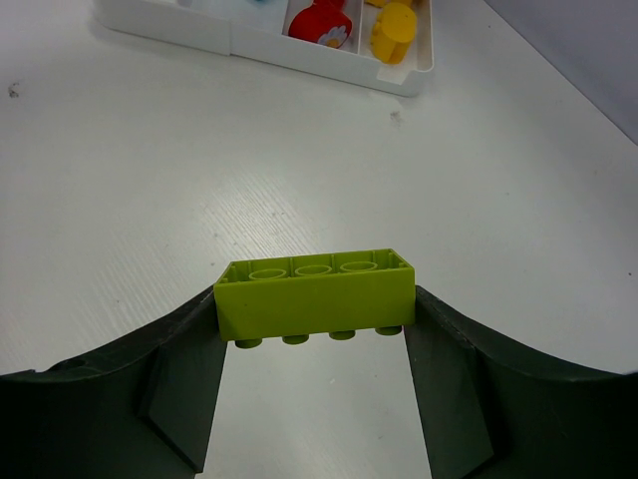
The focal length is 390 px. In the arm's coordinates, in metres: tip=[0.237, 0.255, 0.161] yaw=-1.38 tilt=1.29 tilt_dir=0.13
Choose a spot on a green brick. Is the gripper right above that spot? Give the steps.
Green brick: pixel (295, 296)
Where the gripper would land: (315, 292)
Error right in the picture ≈ -0.011 m
Error up in the picture ≈ -0.008 m
Picture right, in the arm's axes = (cos(yaw), sin(yaw)) = (cos(-1.38), sin(-1.38)) = (0.190, -0.982)
Picture up, in the arm's axes = (-sin(yaw), cos(yaw)) = (0.982, 0.190)
Move = error right * picture right + error up * picture up = -0.011 * (0.190, -0.982) + (-0.008) * (0.982, 0.190) = (-0.010, 0.009) m
Goal = tip + move = (0.237, 0.255) + (-0.010, 0.009) = (0.227, 0.264) m
Distance to move = sqrt((-0.010)^2 + 0.009^2) = 0.013 m
Lined up (within 0.02 m)? 0.013 < 0.02, so yes
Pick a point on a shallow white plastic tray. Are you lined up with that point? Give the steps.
Shallow white plastic tray: pixel (249, 29)
Where the gripper would land: (315, 292)
Error right in the picture ≈ -0.041 m
Error up in the picture ≈ 0.292 m
Picture right, in the arm's axes = (cos(yaw), sin(yaw)) = (cos(-1.38), sin(-1.38)) = (0.190, -0.982)
Picture up, in the arm's axes = (-sin(yaw), cos(yaw)) = (0.982, 0.190)
Move = error right * picture right + error up * picture up = -0.041 * (0.190, -0.982) + 0.292 * (0.982, 0.190) = (0.279, 0.096) m
Goal = tip + move = (0.237, 0.255) + (0.279, 0.096) = (0.516, 0.351) m
Distance to move = sqrt(0.279^2 + 0.096^2) = 0.295 m
Lined up (within 0.02 m)? 0.295 >= 0.02, so no
